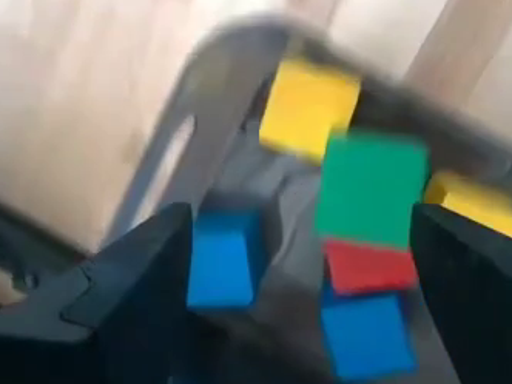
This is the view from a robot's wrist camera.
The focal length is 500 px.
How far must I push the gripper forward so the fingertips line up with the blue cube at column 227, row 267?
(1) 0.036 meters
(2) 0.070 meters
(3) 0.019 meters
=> 2
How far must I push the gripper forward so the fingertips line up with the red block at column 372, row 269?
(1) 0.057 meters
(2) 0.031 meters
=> 1
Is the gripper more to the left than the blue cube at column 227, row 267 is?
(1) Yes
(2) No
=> 2
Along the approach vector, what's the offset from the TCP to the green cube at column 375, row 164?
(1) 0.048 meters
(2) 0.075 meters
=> 1
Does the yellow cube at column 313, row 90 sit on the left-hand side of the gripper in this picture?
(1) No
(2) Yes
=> 1
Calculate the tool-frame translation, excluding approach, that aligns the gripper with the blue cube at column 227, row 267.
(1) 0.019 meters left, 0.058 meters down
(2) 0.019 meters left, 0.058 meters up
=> 1
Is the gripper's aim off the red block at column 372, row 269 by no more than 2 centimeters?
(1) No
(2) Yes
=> 1
